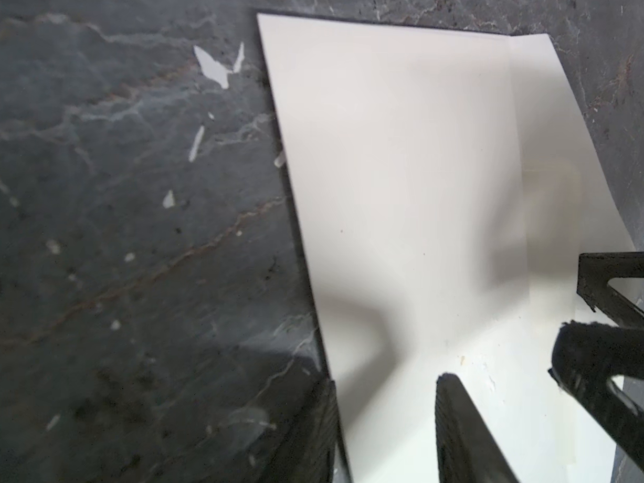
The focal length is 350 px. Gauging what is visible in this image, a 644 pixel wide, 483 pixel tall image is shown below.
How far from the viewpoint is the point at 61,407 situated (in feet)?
0.260

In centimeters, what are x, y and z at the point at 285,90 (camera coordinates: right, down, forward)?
(-0.9, -3.7, 9.2)

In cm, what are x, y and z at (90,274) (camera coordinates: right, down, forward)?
(-4.3, 0.5, 7.9)

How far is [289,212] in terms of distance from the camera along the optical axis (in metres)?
0.095

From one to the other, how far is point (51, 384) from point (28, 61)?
0.181 ft

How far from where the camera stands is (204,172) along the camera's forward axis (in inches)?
3.38

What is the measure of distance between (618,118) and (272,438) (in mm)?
241

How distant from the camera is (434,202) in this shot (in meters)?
0.116

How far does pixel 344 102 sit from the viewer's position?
9.9 cm

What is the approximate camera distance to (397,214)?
0.110 m

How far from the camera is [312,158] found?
0.316 ft

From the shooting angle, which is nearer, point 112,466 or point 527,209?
point 112,466

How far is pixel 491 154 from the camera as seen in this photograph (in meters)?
0.128

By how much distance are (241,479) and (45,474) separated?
0.037m

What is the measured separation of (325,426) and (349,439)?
0.025 metres

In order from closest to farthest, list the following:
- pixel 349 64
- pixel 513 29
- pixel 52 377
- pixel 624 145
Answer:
pixel 52 377 < pixel 349 64 < pixel 513 29 < pixel 624 145

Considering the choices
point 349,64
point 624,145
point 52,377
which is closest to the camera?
point 52,377

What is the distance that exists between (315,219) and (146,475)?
2.43 inches

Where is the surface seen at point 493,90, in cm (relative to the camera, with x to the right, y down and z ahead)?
(6.9, -5.7, 12.8)

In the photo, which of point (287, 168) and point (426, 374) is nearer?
point (287, 168)

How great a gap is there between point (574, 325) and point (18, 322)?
0.128 m

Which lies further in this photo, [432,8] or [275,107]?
[432,8]

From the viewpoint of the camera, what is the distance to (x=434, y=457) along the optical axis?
0.122 m
